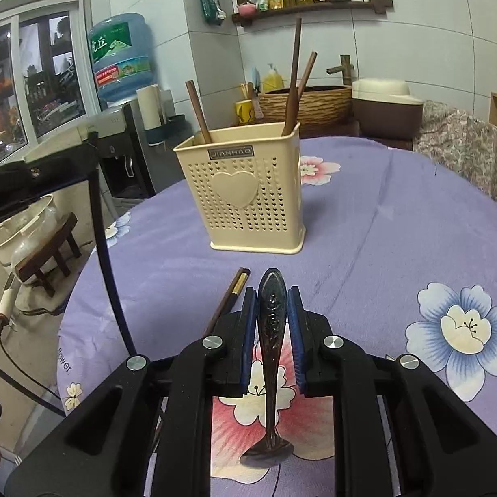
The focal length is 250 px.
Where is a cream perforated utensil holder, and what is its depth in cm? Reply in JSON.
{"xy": [243, 178], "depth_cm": 27.1}
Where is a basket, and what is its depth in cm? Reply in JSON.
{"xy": [324, 105], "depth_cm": 75.5}
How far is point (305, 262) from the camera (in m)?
0.31
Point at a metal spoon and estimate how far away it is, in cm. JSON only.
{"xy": [267, 298], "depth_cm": 12.6}
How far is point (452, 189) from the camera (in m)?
0.39
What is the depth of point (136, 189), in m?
1.00
